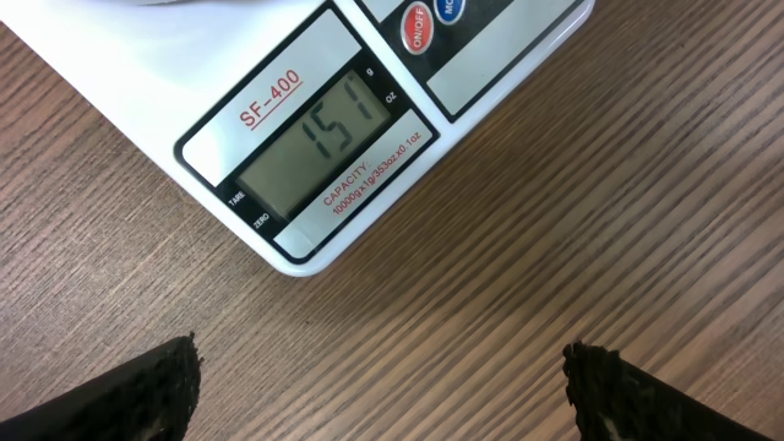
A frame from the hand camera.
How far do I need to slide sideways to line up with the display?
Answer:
Probably 2.0 centimeters to the left.
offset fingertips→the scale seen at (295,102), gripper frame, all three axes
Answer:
Looks like 3.0 centimeters to the left, 5.1 centimeters up and 5.8 centimeters forward.
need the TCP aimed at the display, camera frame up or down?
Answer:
Nudge it up.
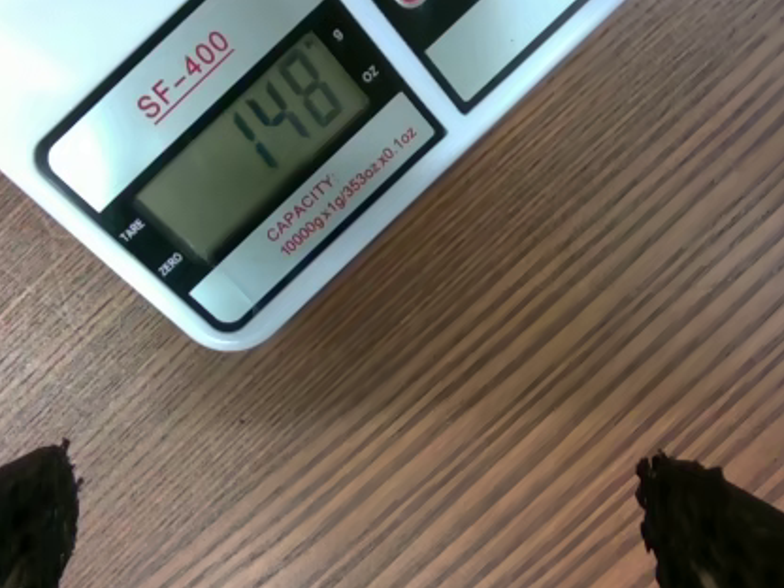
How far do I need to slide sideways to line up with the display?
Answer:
Probably 2.0 centimeters to the left.
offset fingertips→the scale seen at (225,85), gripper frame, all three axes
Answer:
Looks like 3.0 centimeters to the left, 5.1 centimeters up and 5.8 centimeters forward.
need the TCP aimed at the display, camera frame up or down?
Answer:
Nudge it up.
